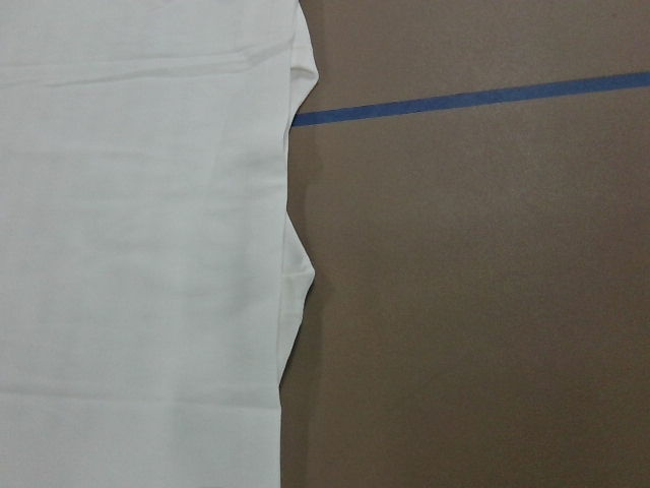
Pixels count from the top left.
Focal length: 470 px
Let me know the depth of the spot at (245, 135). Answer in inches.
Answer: 12.1 in.
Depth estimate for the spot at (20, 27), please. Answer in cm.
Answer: 41.2 cm.
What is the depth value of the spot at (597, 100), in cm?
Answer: 27.1 cm.
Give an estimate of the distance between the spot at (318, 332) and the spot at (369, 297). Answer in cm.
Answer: 3.3 cm.
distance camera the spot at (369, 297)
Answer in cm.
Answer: 25.2 cm.
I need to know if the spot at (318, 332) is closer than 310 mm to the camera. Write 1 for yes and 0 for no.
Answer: 1
